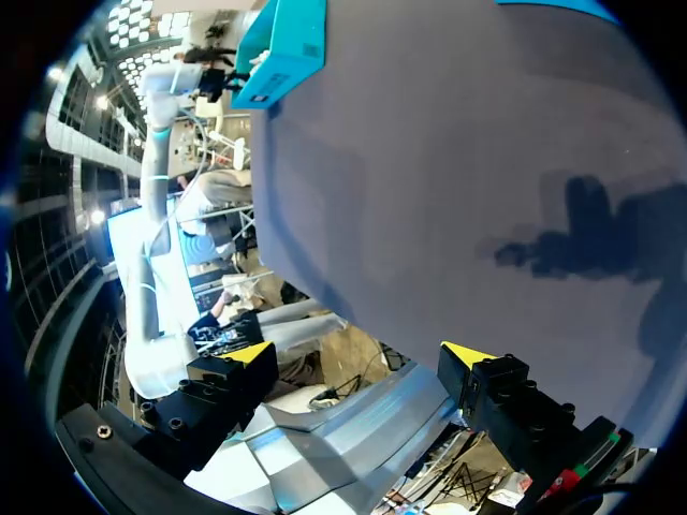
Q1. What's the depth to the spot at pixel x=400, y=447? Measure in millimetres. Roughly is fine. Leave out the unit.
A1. 496

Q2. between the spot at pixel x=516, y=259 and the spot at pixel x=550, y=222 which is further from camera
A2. spot at pixel x=516, y=259

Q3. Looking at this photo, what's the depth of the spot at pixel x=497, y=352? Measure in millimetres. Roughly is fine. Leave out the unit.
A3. 281

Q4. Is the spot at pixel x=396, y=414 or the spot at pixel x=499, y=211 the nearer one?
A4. spot at pixel x=499, y=211

